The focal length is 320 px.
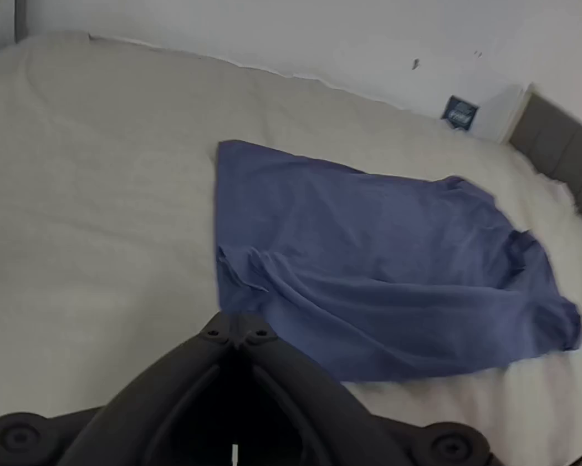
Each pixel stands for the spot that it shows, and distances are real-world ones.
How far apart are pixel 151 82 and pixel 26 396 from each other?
25.24 inches

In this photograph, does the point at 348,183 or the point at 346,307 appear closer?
the point at 346,307

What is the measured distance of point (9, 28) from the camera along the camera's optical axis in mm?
636

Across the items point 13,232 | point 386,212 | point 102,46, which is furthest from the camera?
point 102,46

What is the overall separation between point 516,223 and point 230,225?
65.4cm

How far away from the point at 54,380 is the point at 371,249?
0.353m

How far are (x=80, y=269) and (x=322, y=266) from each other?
246mm

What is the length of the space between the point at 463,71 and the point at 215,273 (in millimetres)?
1330

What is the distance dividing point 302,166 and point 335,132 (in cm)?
23.7

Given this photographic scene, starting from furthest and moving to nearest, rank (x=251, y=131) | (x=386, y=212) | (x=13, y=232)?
(x=251, y=131) → (x=386, y=212) → (x=13, y=232)

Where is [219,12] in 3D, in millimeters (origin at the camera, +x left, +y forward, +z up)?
(230, 882, 759)

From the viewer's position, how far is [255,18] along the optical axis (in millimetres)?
909

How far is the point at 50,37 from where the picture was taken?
669mm

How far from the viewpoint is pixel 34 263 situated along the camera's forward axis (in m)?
0.225

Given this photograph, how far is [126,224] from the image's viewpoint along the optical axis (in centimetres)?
30.1

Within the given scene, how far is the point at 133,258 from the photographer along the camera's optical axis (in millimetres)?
277

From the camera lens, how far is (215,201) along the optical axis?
0.372 meters

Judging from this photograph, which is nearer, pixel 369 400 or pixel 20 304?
pixel 20 304

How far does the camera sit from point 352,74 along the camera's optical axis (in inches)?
42.58

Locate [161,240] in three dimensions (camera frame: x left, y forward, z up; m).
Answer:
(0.132, 0.304, -0.010)

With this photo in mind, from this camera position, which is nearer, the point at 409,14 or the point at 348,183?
the point at 348,183

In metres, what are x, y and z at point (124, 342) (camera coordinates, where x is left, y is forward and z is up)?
(0.128, 0.220, -0.092)

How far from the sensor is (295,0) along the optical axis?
2.888ft
